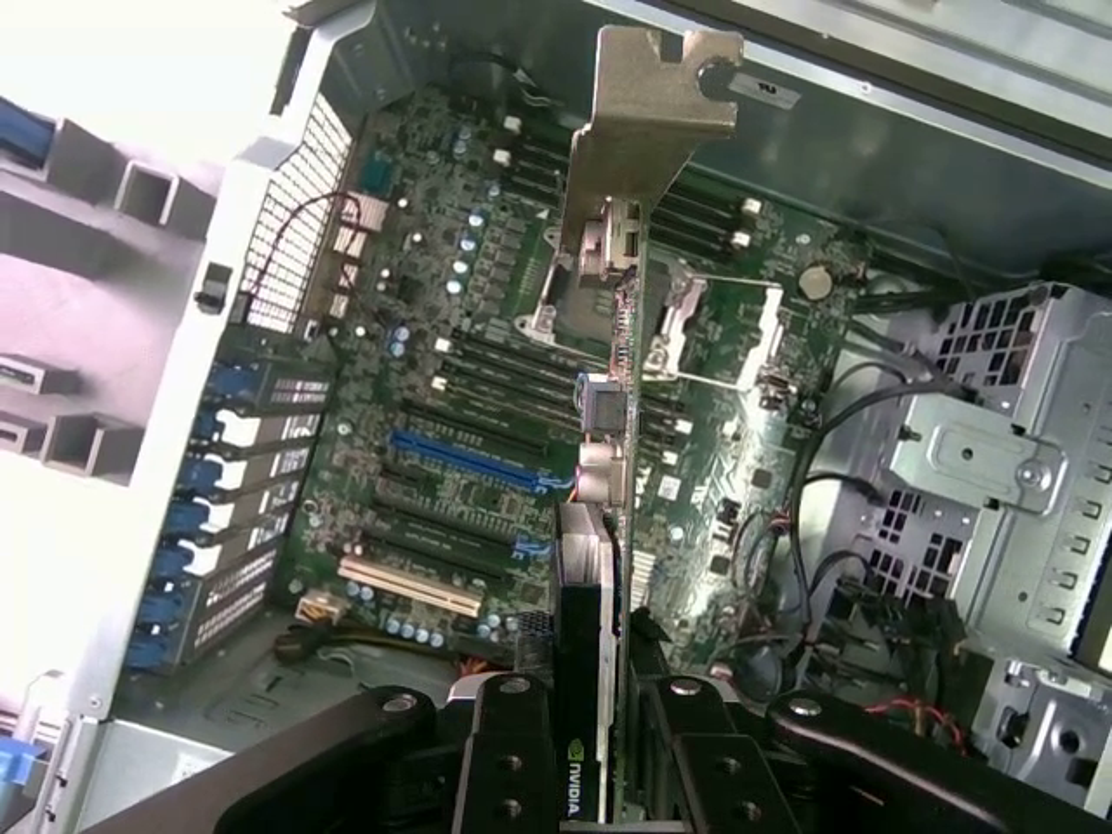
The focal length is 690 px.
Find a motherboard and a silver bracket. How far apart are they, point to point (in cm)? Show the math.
Motherboard: pixel (445, 456), depth ≈ 40.9 cm
Silver bracket: pixel (959, 450), depth ≈ 33.9 cm
Gap across the image ≈ 26.8 cm
Depth gap = 40.9 - 33.9 = 7.0 cm
Distance = sqrt(gap across the image^2 + depth gap^2) = sqrt(26.8^2 + 7.0^2) = 27.7 cm
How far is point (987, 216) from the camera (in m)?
0.340
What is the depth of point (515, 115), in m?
0.397
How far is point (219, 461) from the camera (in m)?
0.298
